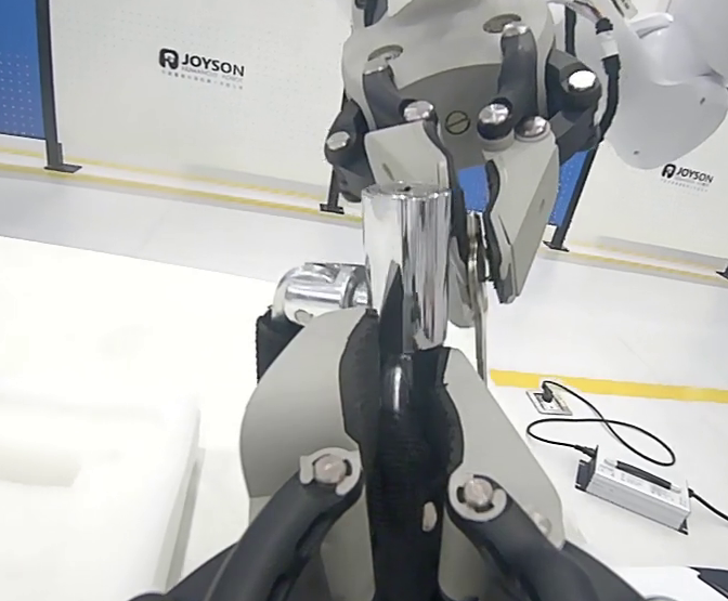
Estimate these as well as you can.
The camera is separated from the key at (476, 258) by 13.0 centimetres.
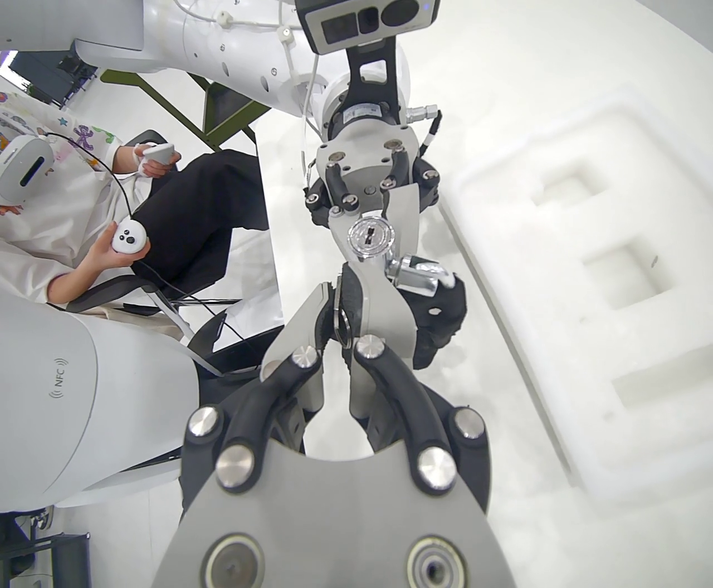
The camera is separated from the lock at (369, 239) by 14.6 centimetres.
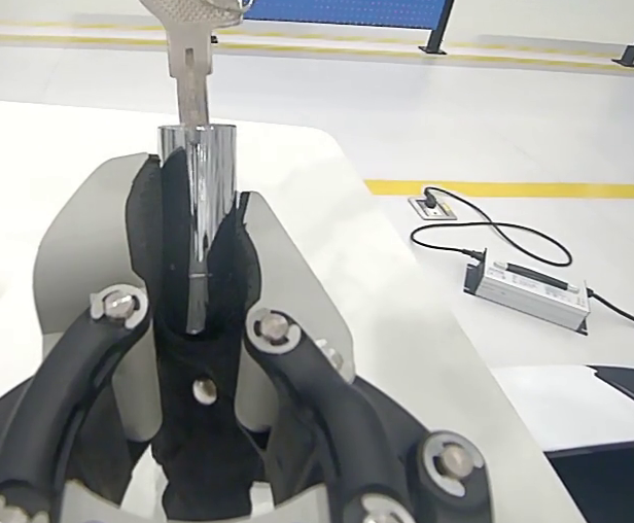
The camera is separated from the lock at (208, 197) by 10.9 centimetres.
